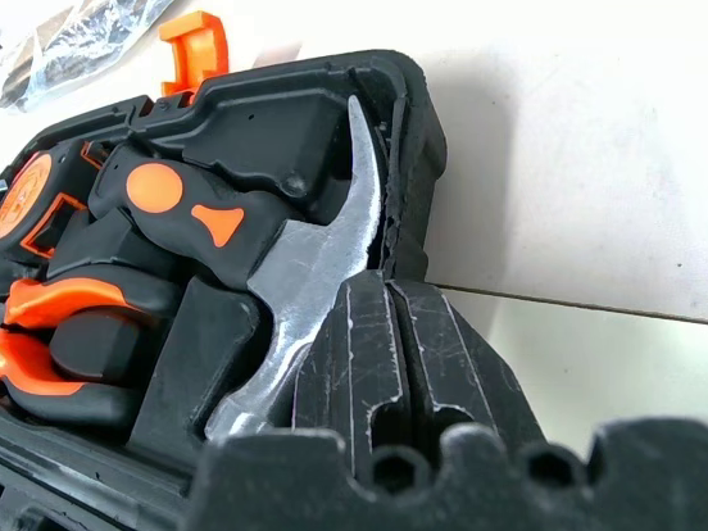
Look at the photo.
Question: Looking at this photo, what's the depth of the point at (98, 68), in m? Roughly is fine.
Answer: 0.33

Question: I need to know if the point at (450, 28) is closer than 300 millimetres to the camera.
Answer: yes

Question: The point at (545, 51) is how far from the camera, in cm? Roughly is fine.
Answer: 16

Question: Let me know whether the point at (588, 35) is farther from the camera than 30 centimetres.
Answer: no

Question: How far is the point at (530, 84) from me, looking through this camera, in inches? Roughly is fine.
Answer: 6

